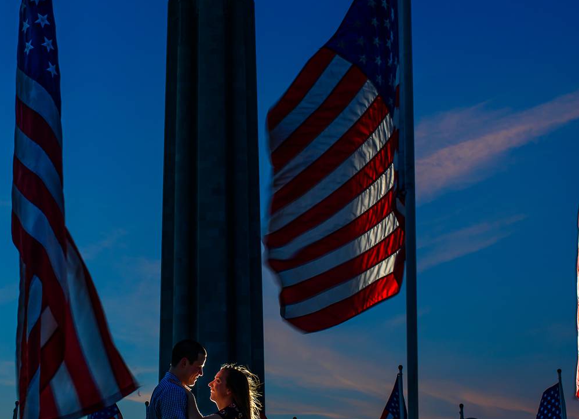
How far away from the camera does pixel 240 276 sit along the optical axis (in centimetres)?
3925

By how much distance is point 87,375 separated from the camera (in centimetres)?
800

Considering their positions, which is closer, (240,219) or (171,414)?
(171,414)

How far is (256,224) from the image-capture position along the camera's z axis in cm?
4146

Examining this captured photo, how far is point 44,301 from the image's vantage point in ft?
25.8

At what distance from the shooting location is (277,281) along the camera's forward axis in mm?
10100

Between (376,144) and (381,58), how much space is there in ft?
2.51

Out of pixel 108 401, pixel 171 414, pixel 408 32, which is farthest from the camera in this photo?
pixel 408 32

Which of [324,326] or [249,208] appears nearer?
[324,326]

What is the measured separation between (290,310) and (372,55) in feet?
7.66

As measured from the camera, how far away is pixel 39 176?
8.30m

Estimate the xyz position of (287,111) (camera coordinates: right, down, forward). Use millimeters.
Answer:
(-18, -885, 10400)

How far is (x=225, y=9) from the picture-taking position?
39.3 m

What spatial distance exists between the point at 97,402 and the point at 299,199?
2.98m

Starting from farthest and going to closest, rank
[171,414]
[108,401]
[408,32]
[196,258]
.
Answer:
[196,258]
[408,32]
[108,401]
[171,414]

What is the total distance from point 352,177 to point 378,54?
1.10 m

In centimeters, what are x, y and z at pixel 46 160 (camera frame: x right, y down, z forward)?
(-179, -36, 836)

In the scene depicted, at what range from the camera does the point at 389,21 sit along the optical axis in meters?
10.0

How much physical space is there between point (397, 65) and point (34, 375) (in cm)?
408

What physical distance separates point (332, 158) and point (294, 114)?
61 centimetres

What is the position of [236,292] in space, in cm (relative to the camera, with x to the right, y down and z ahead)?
(-180, 283, 3907)

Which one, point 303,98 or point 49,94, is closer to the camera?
point 49,94

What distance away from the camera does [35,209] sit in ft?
26.8
